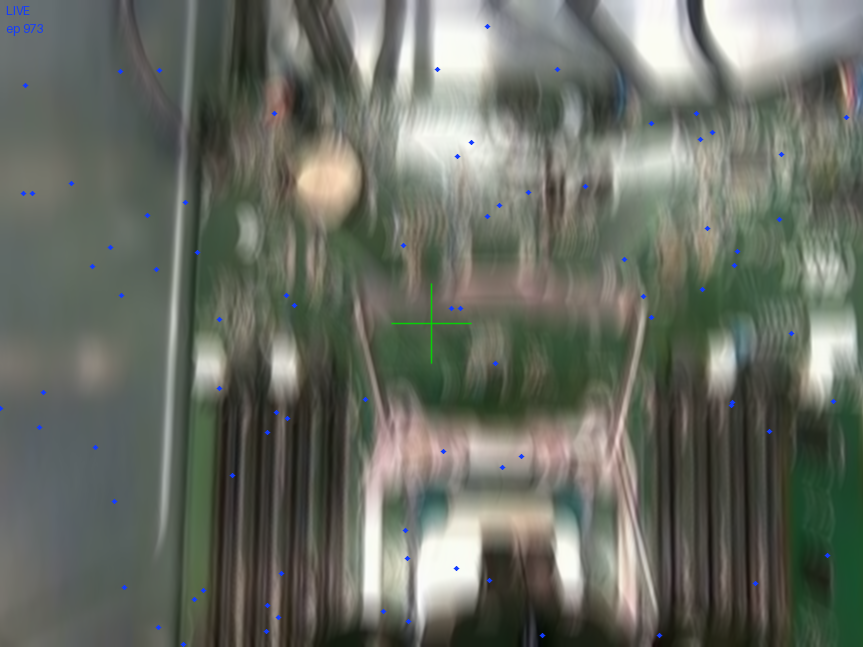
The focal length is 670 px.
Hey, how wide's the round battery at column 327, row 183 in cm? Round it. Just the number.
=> 2
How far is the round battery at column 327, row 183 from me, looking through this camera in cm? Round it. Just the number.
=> 19
